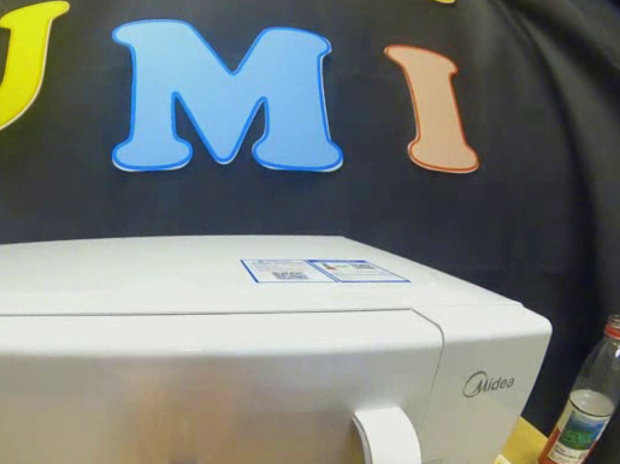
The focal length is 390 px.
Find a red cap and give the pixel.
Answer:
[619, 329]

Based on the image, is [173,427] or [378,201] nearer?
[173,427]

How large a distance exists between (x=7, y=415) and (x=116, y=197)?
47.6 cm

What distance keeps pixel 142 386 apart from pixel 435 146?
26.03 inches

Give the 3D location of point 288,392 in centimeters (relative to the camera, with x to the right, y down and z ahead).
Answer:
(-0.5, 5.8, 11.6)

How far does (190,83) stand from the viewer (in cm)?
54.1

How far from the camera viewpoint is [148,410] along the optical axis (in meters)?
0.10

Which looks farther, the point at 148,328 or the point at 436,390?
the point at 436,390

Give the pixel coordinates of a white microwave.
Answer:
[130, 403]

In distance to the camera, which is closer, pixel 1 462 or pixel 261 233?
pixel 1 462

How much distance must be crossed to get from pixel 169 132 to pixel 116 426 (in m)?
0.52

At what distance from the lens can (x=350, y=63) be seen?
0.62 m

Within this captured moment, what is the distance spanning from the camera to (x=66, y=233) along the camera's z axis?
1.608ft

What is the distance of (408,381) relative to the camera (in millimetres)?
130

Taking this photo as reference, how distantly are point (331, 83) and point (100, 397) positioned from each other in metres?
0.62

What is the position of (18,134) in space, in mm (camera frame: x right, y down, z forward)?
(-406, -200, 460)

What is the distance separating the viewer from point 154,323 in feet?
0.37

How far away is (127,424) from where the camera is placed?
0.334 feet

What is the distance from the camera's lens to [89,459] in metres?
0.10
